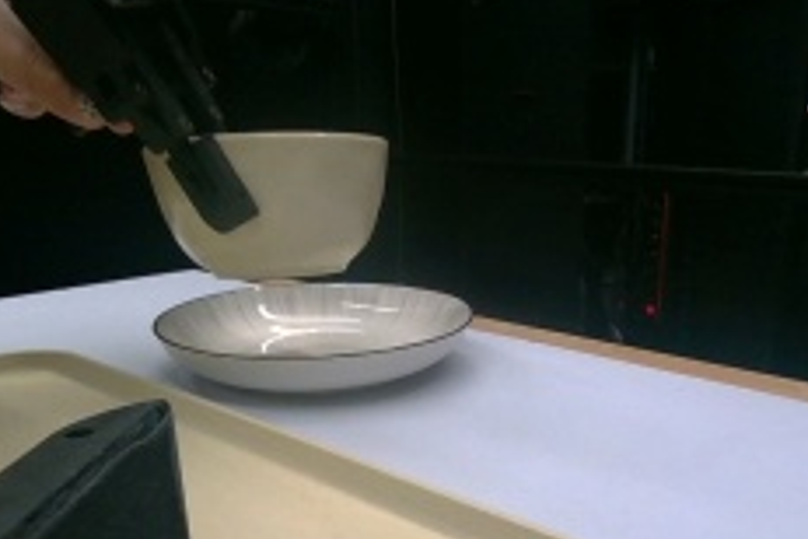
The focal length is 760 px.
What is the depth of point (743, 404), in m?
0.402
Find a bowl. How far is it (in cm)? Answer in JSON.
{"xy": [271, 201], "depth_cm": 34.8}
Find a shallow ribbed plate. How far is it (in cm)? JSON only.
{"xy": [316, 330], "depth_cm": 50.4}
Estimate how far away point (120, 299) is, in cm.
60.0
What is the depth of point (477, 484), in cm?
30.6
